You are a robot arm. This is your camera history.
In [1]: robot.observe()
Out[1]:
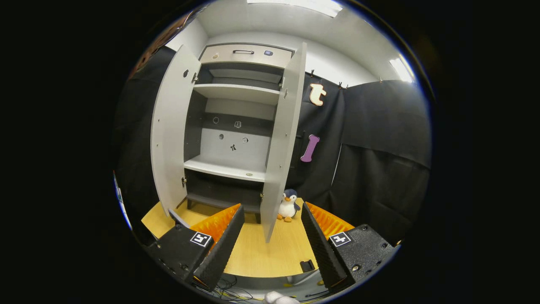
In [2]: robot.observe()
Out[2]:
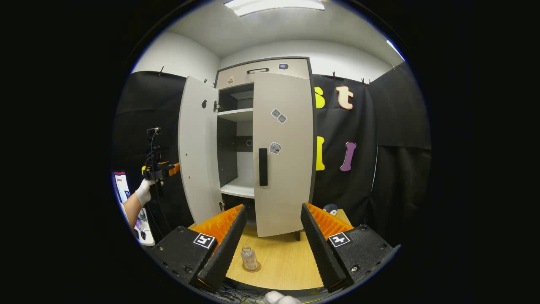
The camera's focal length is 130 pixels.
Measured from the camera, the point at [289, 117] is 47.2 cm away.
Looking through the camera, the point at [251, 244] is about 58.0 cm away.
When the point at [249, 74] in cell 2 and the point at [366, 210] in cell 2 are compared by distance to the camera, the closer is the point at [249, 74] in cell 2.
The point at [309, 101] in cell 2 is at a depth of 45.4 cm.
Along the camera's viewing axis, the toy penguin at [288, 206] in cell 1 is 72.1 cm out.
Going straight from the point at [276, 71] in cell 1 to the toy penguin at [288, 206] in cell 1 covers 84.5 cm.
